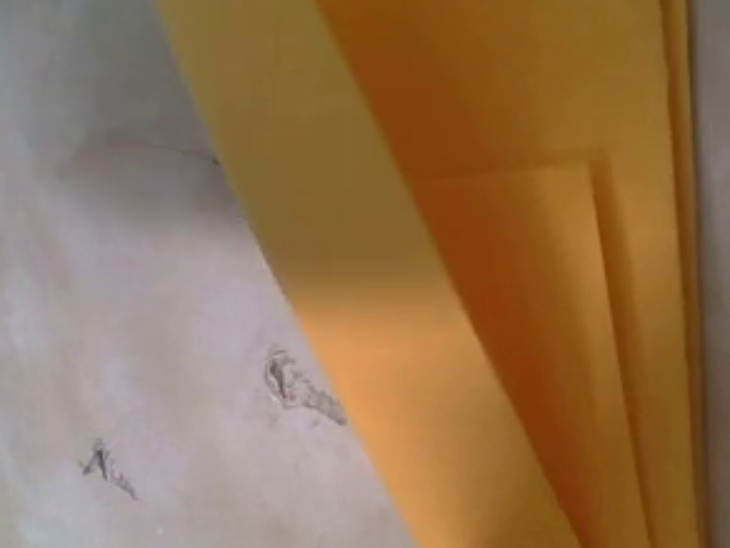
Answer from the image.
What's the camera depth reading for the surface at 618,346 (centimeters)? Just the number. 7.2
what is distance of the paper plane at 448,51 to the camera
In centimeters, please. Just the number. 7.8
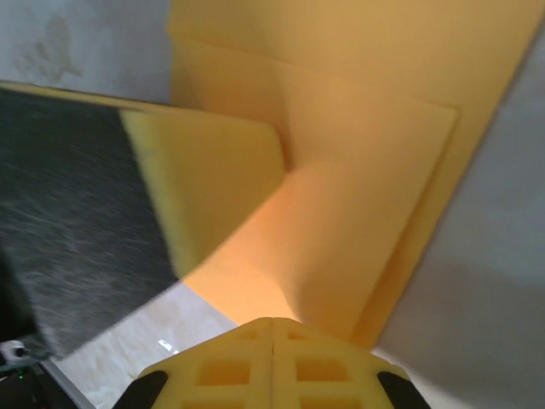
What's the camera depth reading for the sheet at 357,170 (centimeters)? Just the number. 7.7
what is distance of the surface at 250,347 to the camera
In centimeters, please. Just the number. 7.3
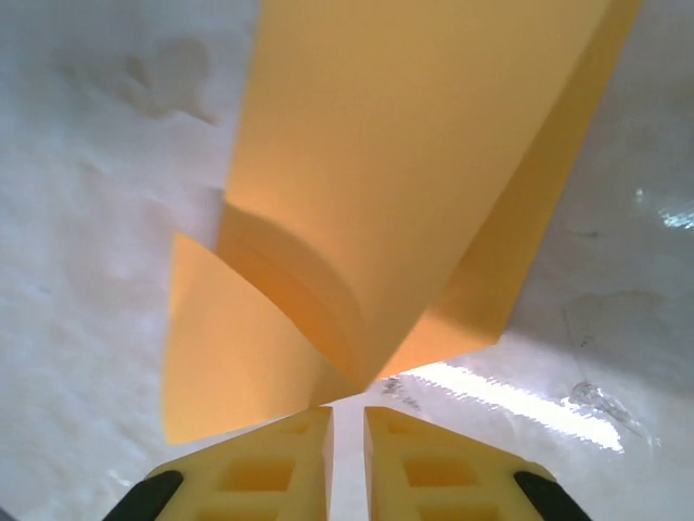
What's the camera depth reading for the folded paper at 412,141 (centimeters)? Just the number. 11.0
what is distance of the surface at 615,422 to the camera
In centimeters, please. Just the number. 10.4
